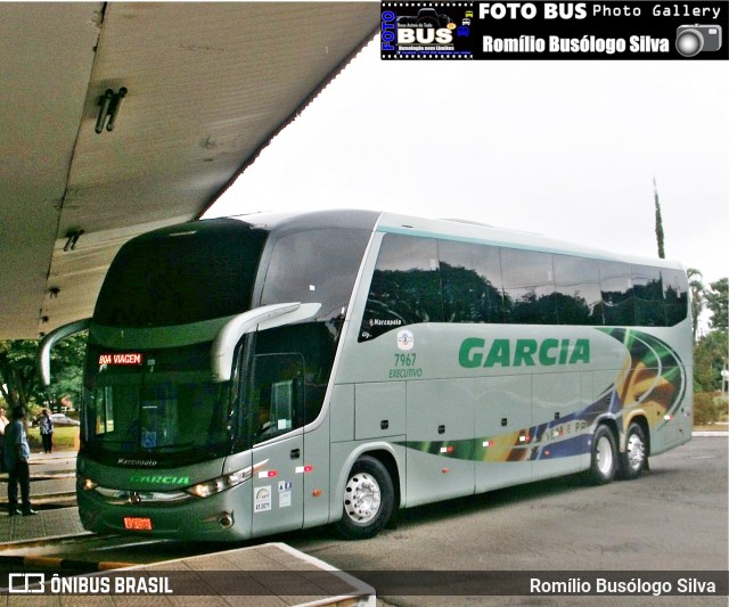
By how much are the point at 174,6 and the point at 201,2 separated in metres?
0.24

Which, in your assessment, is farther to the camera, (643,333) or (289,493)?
(643,333)

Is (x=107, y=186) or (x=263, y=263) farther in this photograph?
(x=107, y=186)

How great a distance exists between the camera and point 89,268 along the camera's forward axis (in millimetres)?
21375

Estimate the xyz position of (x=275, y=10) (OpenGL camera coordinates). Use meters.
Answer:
(-0.79, 2.57, -8.09)

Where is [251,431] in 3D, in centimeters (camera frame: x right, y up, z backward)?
(-122, -137, -988)

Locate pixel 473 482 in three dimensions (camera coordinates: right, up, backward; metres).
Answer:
(1.52, -2.50, -12.84)

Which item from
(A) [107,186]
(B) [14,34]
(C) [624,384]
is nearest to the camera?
(B) [14,34]

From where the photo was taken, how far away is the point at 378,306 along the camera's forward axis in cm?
1149

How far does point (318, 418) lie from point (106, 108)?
4.13 metres

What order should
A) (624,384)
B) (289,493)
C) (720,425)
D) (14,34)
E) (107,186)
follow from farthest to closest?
(720,425), (624,384), (107,186), (289,493), (14,34)

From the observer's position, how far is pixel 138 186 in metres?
14.1

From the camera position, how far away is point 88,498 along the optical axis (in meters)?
10.4

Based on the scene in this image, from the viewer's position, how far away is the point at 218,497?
9602 mm

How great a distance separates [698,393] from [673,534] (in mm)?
28081

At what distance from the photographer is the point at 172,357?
1009 centimetres

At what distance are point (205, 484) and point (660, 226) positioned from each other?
2957 centimetres

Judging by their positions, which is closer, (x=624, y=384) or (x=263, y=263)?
(x=263, y=263)

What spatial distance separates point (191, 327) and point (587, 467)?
8.08 m

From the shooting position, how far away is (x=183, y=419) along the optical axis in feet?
32.4

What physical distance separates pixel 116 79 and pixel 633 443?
38.3 feet

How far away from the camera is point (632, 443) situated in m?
16.7

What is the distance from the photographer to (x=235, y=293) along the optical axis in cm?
1013
